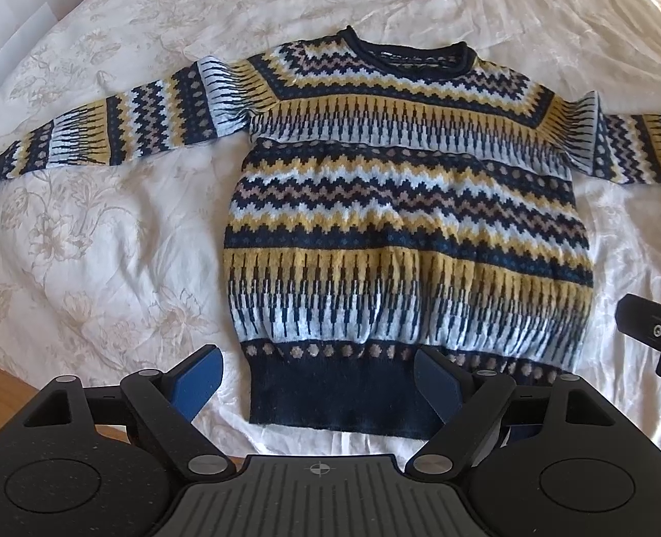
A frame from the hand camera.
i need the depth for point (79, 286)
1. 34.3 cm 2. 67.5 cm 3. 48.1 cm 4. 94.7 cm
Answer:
1
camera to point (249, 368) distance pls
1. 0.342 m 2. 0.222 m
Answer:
1
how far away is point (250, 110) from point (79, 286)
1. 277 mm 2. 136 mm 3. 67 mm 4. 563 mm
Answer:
1
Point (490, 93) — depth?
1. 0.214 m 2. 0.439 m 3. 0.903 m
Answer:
2
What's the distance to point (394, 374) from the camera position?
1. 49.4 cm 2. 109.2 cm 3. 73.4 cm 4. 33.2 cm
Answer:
4
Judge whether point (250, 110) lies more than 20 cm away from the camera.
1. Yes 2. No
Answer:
1
